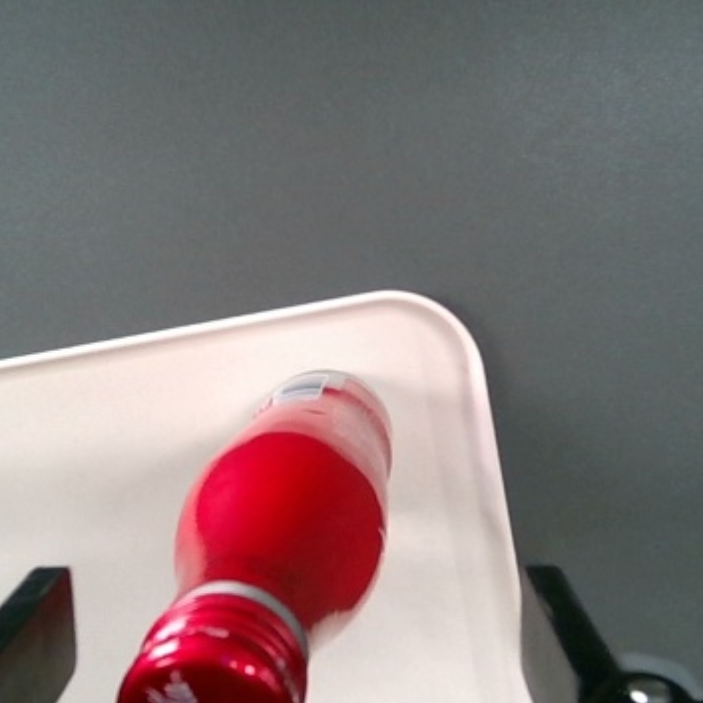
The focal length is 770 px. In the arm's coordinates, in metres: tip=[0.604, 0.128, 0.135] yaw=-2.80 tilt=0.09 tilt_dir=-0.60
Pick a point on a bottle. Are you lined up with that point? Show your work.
Bottle: at (271, 576)
Going straight down, the gripper lands at: (289, 581)
Error right in the picture ≈ -0.002 m
Error up in the picture ≈ 0.005 m
Picture right, in the arm's axes = (cos(yaw), sin(yaw)) = (cos(-2.80), sin(-2.80)) = (-0.942, -0.335)
Picture up, in the arm's axes = (-sin(yaw), cos(yaw)) = (0.335, -0.942)
Move = error right * picture right + error up * picture up = -0.002 * (-0.942, -0.335) + 0.005 * (0.335, -0.942) = (0.004, -0.004) m
New position = tip + move = (0.604, 0.128) + (0.004, -0.004) = (0.608, 0.124) m
Length of the move = sqrt(0.004^2 + (-0.004)^2) = 0.006 m
Lined up (within 0.02 m)? 0.006 < 0.02, so yes
